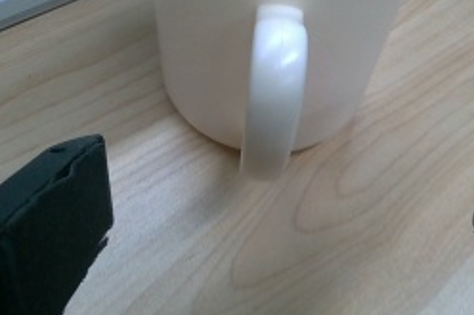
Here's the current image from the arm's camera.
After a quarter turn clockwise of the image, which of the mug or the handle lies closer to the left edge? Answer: The handle.
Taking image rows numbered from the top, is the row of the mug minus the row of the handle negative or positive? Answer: Negative.
